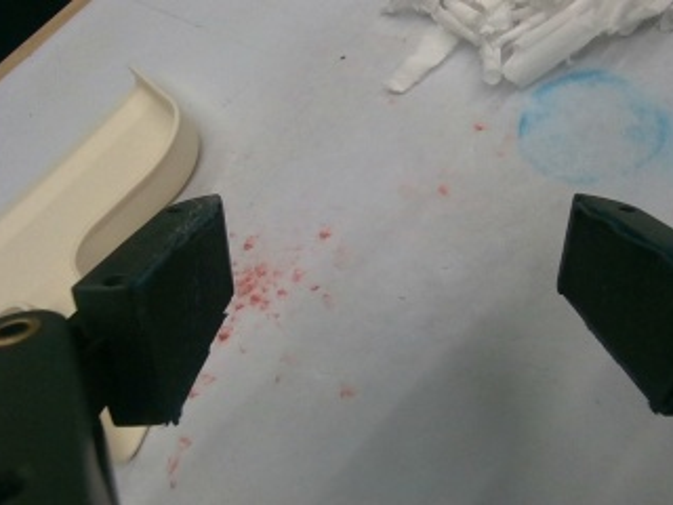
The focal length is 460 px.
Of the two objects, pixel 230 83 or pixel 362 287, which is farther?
pixel 230 83

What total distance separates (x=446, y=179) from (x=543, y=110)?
0.04 meters

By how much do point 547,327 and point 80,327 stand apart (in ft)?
0.36

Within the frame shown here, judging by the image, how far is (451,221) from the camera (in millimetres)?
151

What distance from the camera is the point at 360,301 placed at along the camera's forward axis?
15.1cm

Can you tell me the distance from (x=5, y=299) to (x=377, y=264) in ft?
0.60

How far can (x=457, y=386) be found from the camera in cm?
12.6

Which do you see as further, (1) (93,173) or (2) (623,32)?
(1) (93,173)

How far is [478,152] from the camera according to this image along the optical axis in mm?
160

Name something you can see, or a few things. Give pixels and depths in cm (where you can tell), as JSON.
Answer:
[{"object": "blue chalk ring", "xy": [592, 127]}, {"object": "scraps", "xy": [535, 32], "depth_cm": 16.7}]

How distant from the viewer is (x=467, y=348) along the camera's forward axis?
12.9 centimetres

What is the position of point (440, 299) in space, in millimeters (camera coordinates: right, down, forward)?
(33, 15, 140)

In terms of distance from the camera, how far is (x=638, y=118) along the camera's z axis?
14.1 centimetres

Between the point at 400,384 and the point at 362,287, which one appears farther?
the point at 362,287

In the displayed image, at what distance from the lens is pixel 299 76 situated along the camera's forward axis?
0.22m

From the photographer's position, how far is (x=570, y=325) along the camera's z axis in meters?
0.12

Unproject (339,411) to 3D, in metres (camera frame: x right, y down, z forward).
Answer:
(0.001, 0.047, 0.136)

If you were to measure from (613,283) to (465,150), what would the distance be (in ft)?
0.30
